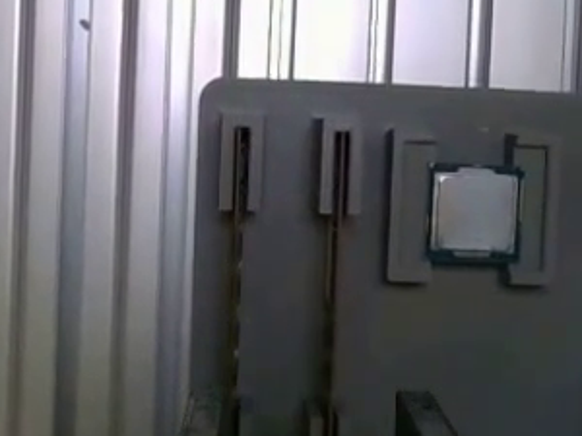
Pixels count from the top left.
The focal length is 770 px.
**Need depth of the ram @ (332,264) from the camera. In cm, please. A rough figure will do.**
It's about 30cm away.

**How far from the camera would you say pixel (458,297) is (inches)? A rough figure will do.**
It's about 12in away.

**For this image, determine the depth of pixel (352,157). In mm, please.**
About 273mm from the camera.

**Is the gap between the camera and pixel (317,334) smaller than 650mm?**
yes

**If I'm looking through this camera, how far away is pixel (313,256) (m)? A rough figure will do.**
Roughly 0.30m from the viewpoint.

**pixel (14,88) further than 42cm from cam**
no

